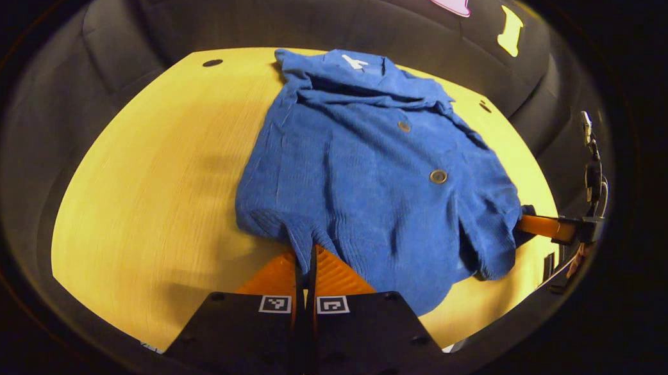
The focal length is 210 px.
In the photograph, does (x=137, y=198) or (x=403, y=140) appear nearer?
(x=137, y=198)

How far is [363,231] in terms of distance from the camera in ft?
0.612

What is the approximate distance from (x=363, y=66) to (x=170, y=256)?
582 millimetres

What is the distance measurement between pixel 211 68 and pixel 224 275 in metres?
0.507

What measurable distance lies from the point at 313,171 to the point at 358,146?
0.253 feet

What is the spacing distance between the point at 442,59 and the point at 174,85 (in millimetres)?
801

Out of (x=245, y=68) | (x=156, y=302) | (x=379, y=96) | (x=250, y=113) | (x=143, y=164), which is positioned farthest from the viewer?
(x=245, y=68)

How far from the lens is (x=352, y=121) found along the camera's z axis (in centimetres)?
28.0

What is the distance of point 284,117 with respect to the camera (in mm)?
273

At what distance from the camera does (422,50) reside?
47.8cm

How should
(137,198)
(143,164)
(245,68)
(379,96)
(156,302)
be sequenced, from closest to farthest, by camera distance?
(156,302), (137,198), (143,164), (379,96), (245,68)

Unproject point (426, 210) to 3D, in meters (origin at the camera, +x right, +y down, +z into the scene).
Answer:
(0.105, 0.030, 0.213)

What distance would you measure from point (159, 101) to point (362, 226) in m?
0.440

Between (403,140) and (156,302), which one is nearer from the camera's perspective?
(156,302)

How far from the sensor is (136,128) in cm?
21.2

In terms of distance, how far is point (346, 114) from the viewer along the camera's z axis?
11.29 inches

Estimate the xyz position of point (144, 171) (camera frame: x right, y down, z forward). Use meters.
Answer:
(-0.242, -0.020, 0.180)

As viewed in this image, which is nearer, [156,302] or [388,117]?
[156,302]

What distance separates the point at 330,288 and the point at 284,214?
0.101 meters

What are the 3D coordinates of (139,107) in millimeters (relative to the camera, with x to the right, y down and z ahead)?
(-388, -184, 240)

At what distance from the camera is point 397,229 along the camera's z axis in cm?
19.7

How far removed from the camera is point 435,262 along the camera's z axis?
0.182 m

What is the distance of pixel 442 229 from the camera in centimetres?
20.4
